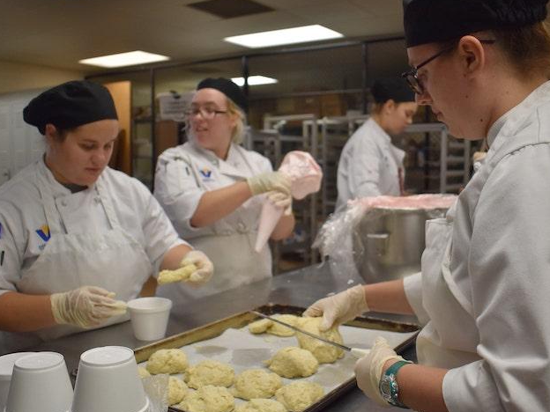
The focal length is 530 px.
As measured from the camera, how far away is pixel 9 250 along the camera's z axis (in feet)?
5.49

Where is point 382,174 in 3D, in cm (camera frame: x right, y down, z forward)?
(80, -23, 391)

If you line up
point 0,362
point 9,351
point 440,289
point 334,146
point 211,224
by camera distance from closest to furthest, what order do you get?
point 440,289
point 0,362
point 9,351
point 211,224
point 334,146

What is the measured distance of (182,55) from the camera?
268 inches

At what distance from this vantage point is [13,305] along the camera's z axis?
1.58m

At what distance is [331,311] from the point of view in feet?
4.94

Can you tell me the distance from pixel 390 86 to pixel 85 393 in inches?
132

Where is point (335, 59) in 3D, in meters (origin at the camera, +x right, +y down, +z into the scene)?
(0.75, -1.82, 6.54)

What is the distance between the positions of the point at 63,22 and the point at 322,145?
2.83m

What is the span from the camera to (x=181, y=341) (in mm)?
1552

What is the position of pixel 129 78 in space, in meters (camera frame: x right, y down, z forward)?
(-2.25, -1.97, 8.25)

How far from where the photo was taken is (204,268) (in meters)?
2.02

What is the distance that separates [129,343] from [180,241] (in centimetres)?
62

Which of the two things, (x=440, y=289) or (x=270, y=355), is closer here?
(x=440, y=289)

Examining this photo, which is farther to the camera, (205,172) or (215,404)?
(205,172)

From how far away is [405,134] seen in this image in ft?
16.9

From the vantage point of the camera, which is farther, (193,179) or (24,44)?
(24,44)

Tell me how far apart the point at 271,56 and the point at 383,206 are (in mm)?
4979

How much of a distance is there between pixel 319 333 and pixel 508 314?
0.85 meters

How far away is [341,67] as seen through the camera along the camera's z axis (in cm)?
670

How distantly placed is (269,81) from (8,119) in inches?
203

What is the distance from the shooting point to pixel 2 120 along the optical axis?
8.13ft

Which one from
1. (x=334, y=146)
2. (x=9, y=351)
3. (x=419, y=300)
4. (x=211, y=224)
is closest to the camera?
(x=419, y=300)
